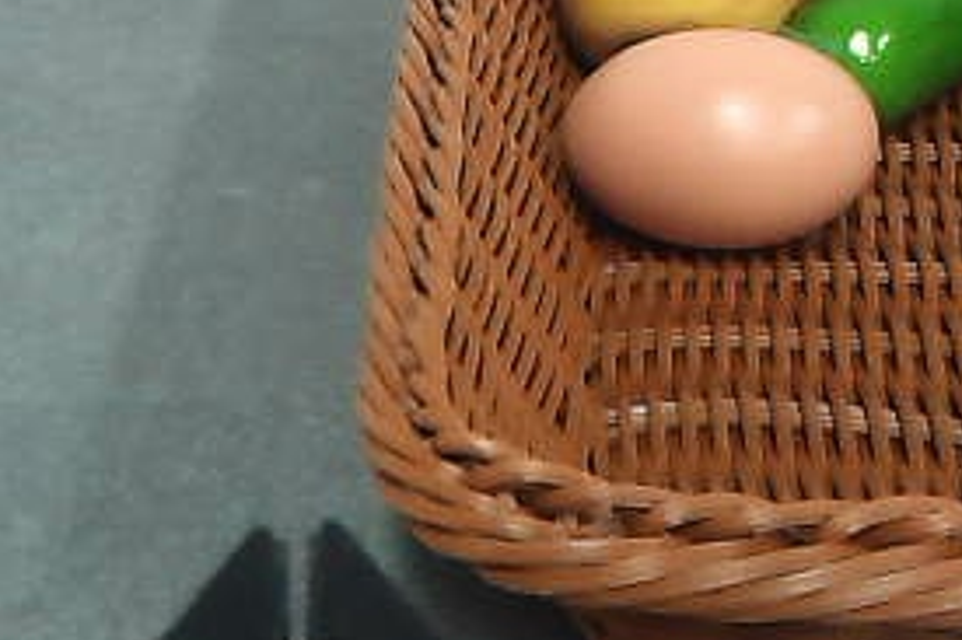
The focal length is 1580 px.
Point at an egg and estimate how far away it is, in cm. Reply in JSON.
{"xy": [711, 138], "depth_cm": 29.8}
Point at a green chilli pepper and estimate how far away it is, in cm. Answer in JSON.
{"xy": [914, 29], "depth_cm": 33.5}
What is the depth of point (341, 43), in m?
0.433
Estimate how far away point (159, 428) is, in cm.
30.9
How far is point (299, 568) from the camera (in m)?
0.276
